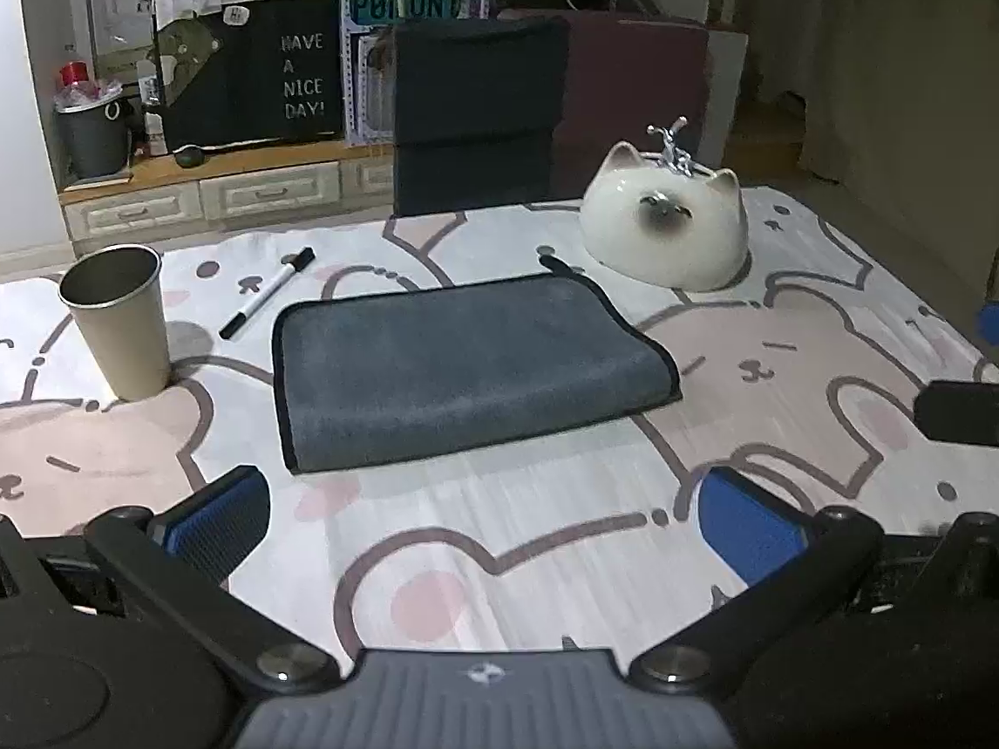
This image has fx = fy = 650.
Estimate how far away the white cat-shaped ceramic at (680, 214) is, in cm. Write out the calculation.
Physical size: about 17.2 cm
Endpoints: (601, 167), (746, 253)
Apparent size = sqrt((746 - 601)^2 + (253 - 167)^2) = 169 px
Distance = focal length * physical size / apparent size = 650 * 17.2 / 169 = 66.2 cm
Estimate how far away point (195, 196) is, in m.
2.036
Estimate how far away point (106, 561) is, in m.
0.078
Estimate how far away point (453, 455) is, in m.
0.452
